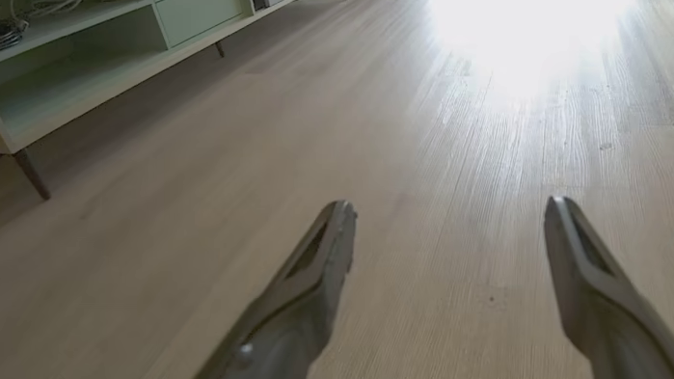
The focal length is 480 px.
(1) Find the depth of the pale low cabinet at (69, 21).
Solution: 51.9 in
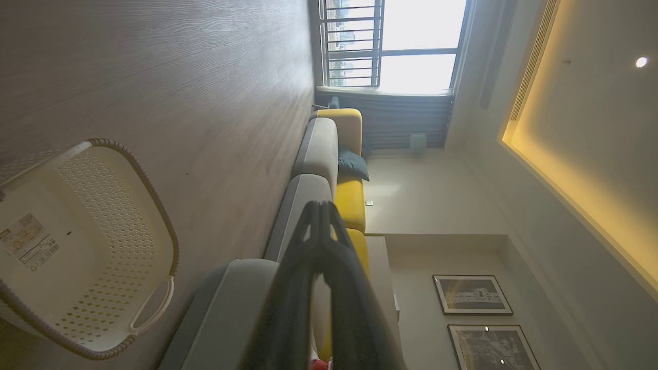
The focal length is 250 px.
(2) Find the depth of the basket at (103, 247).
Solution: 18.7 in
